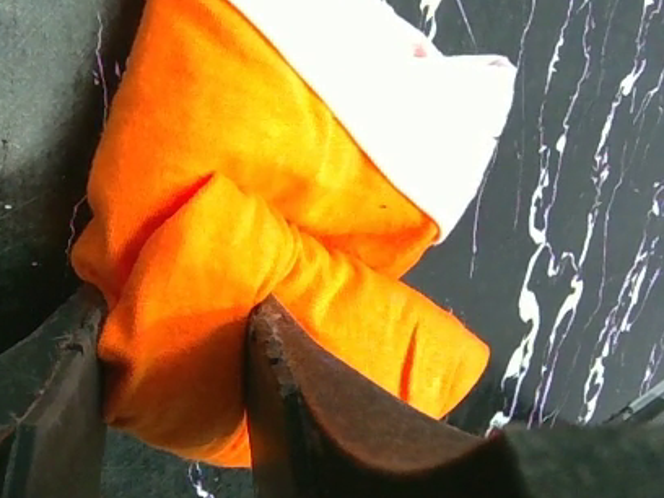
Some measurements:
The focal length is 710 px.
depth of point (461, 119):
0.157 m
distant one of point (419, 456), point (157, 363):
Point (157, 363)
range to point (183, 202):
0.125 m
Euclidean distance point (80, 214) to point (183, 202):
0.025 m
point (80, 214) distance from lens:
0.135 m
